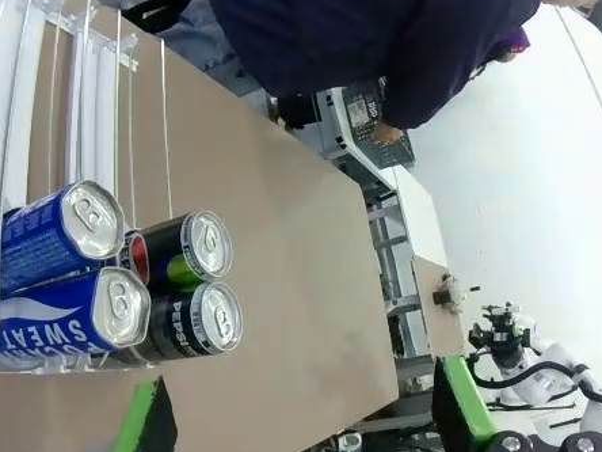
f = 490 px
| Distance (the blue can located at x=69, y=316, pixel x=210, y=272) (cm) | 13 |
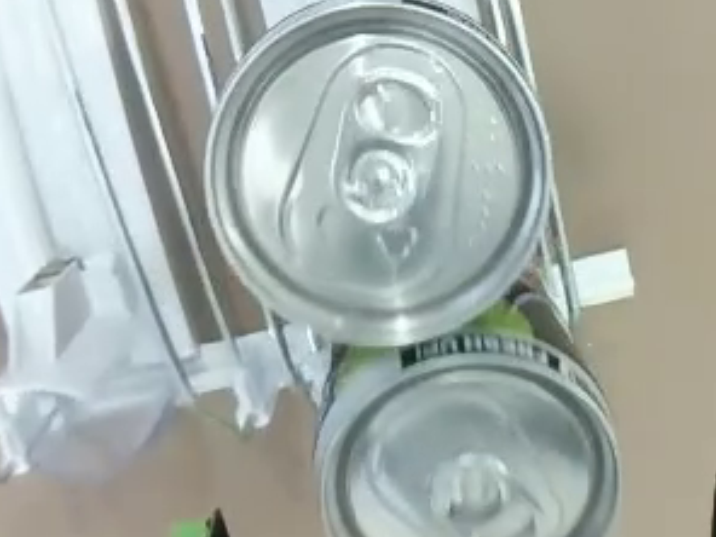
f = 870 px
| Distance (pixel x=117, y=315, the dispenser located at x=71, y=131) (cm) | 6 |
